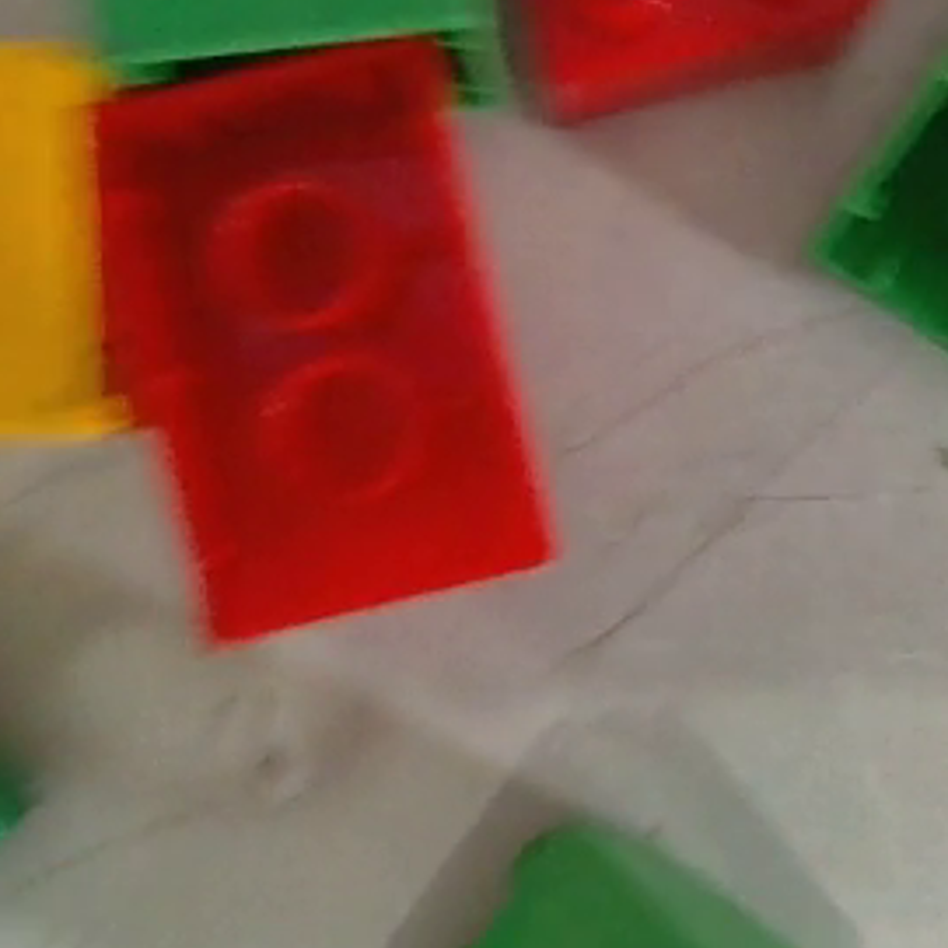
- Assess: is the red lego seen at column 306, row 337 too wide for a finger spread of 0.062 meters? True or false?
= False
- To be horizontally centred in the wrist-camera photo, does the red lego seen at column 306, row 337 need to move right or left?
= right
